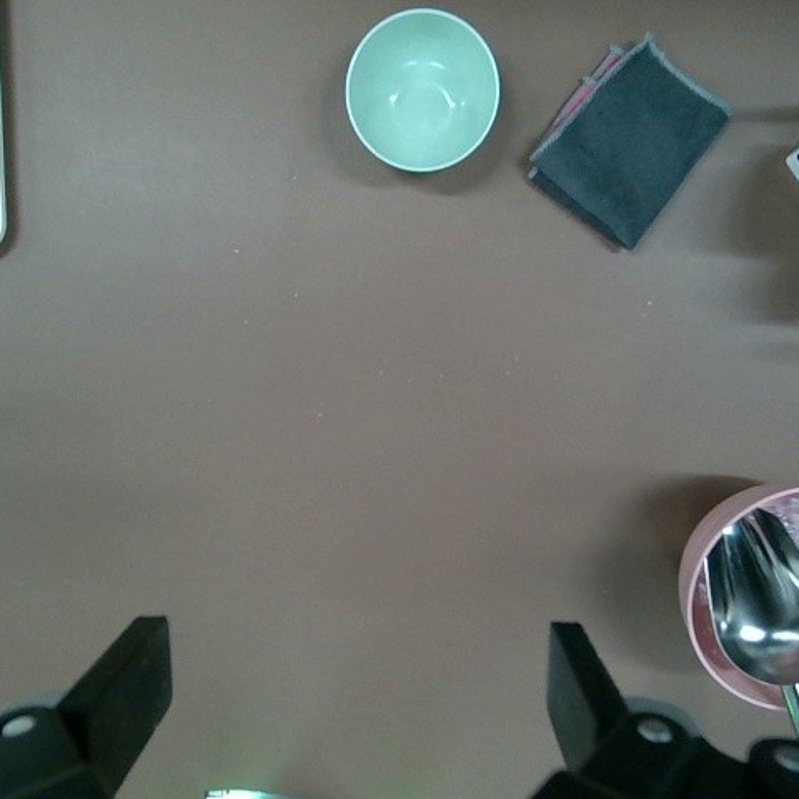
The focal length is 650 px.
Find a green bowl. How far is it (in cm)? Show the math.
Position in the image: (423, 75)
Edge pixels: (347, 89), (498, 89)
Span in pixels = 498 - 347 = 151 px
Actual span ≈ 12.1 cm
Distance = focal length × actual span / span in pixels = 650 × 12.1 / 151 = 52.1 cm
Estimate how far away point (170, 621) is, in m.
0.638
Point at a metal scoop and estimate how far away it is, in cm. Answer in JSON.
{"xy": [778, 628], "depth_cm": 55.0}
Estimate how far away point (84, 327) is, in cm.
59.2
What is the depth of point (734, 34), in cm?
53.6
